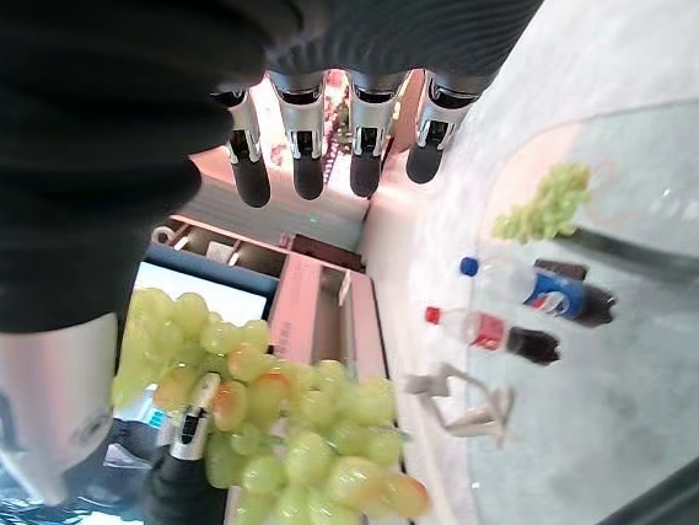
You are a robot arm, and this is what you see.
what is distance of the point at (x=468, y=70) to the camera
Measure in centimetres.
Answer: 10.7 centimetres.
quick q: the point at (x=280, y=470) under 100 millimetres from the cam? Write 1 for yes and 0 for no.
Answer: 0
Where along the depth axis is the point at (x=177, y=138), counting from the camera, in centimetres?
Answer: 6.4 centimetres.
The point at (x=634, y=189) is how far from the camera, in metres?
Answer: 0.586 metres.
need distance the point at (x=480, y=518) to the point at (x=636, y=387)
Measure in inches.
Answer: 14.5 inches.
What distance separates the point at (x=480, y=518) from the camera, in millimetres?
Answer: 668 millimetres.
